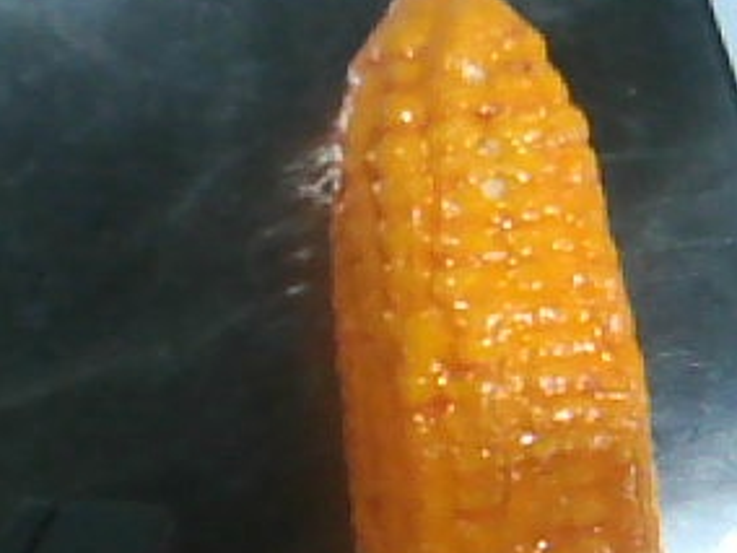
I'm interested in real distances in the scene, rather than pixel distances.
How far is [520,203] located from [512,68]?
17 mm

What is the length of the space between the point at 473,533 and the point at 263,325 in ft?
0.168

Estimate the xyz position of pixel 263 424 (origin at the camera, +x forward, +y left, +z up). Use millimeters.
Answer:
(184, 15, -21)

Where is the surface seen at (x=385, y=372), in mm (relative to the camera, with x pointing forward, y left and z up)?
(155, -2, -12)

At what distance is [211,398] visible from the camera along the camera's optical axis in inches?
7.22

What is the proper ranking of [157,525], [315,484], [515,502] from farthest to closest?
1. [315,484]
2. [515,502]
3. [157,525]

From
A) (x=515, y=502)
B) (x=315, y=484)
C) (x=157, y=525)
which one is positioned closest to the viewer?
(x=157, y=525)

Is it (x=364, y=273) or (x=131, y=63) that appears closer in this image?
(x=364, y=273)

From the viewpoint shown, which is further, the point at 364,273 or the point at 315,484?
the point at 315,484

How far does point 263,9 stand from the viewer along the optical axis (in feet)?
0.623

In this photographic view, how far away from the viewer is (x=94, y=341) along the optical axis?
0.182 metres

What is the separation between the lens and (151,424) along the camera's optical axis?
182 millimetres

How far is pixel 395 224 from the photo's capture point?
0.155 metres

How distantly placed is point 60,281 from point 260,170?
0.105ft

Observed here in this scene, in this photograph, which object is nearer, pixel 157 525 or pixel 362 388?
pixel 157 525

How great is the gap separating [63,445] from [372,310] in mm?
52

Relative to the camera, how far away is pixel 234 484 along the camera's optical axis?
183 millimetres

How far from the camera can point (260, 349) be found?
185 millimetres

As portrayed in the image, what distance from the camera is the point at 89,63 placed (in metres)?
0.185

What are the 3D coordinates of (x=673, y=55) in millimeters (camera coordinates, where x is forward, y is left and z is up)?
(200, -48, 35)

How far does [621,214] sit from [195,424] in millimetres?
72

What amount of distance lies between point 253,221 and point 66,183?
0.085 feet

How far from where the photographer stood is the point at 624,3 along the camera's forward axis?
0.199 metres
